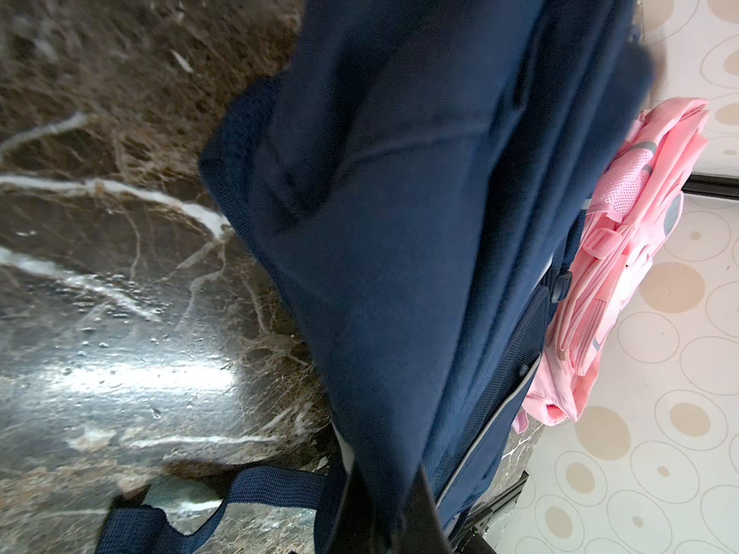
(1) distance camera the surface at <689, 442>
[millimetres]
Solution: 579 millimetres.
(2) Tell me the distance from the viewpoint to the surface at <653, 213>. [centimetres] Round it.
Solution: Roughly 36 centimetres.
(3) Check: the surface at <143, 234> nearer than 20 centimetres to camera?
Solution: Yes
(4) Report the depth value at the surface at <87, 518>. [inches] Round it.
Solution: Depth: 6 inches.
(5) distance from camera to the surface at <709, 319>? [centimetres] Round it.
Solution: I'd estimate 59 centimetres.
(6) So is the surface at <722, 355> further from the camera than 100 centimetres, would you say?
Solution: No
